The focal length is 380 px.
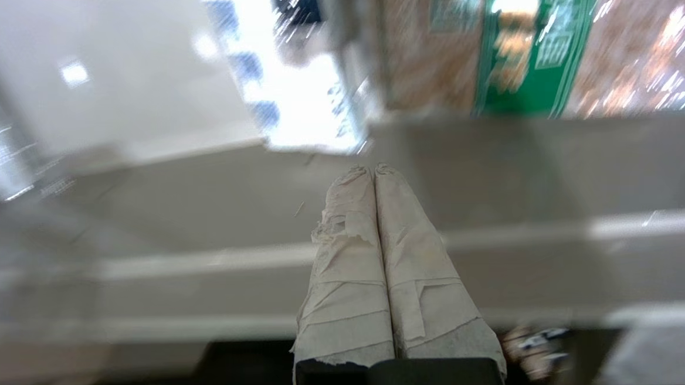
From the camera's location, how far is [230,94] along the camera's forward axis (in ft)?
1.18

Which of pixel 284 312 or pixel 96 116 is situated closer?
pixel 284 312

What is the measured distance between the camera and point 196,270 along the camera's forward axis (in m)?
0.34

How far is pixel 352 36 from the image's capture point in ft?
0.97

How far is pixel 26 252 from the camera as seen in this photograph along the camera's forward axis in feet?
1.35

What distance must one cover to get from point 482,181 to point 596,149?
0.09m

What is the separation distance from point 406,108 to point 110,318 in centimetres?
31.8

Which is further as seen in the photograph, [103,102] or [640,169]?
[103,102]

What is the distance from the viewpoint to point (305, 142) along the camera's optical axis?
1.141 feet

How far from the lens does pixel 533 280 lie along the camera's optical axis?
0.832 ft

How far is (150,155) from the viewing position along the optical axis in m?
0.44

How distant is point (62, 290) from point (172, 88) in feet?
0.73

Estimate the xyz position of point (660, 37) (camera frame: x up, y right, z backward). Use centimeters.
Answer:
(10.3, 21.2, -25.7)

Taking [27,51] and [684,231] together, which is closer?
[684,231]

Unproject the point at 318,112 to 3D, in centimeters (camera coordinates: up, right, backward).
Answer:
(6.6, -2.0, -31.9)

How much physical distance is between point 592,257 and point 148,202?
40.6 cm

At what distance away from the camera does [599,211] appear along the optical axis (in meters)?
0.27

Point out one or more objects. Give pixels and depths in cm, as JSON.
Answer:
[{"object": "white packet", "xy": [291, 65], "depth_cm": 29.1}, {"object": "green-label packet", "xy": [525, 51], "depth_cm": 26.9}]
